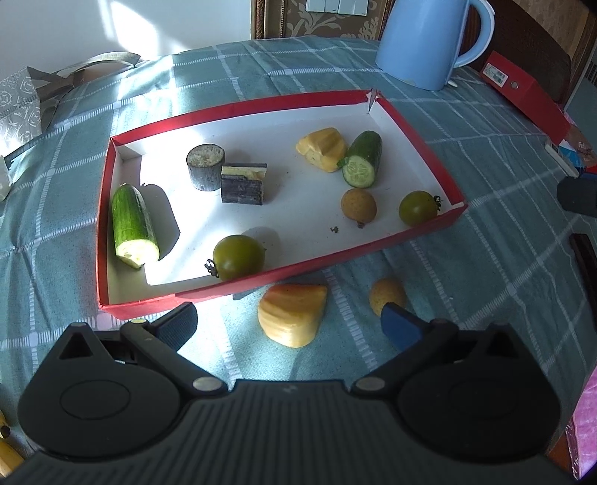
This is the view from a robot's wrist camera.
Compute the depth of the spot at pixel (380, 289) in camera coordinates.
It's about 18.6cm away.
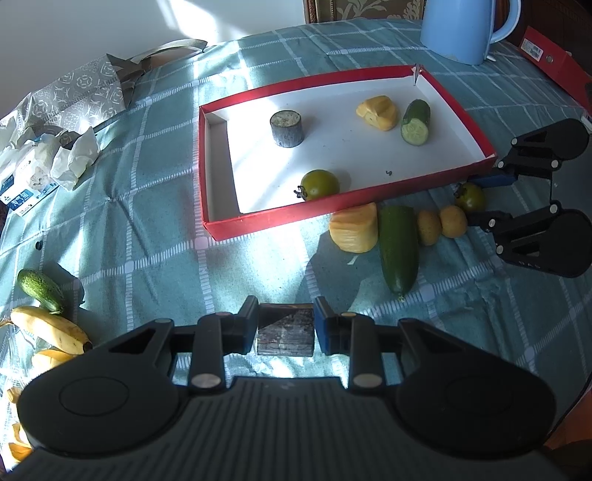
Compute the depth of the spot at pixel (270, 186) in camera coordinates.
It's about 27.6cm away.
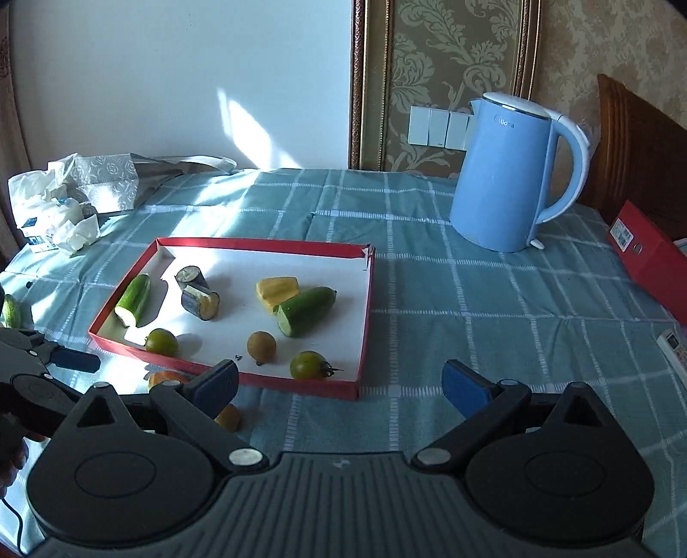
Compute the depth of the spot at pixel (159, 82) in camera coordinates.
It's about 63.3cm away.
